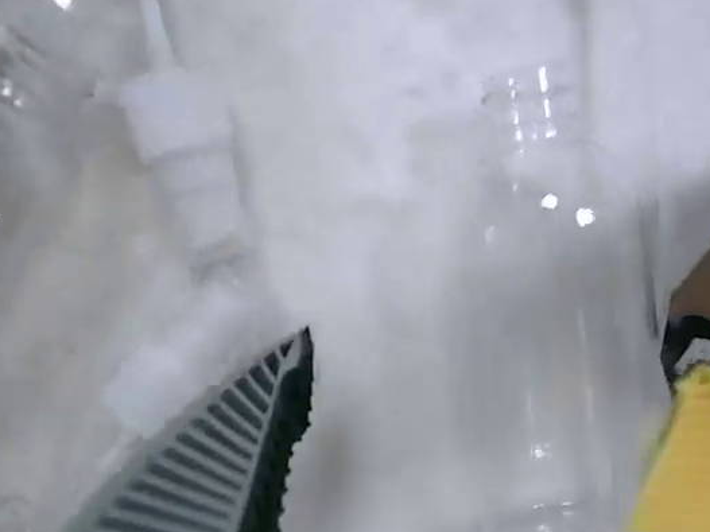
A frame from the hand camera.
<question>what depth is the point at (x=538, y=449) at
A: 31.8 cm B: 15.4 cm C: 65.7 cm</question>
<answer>B</answer>
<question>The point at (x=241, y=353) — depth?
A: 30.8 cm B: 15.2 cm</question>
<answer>B</answer>
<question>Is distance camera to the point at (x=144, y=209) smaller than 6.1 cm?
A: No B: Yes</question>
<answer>A</answer>
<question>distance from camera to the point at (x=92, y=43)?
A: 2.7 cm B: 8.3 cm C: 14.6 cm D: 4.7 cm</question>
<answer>C</answer>
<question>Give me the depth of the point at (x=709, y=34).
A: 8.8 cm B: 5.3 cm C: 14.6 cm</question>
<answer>C</answer>
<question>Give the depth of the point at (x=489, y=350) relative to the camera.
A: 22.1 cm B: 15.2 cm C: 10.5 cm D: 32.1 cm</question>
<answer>B</answer>
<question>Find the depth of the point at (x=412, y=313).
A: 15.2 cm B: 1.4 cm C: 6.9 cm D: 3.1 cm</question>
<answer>A</answer>
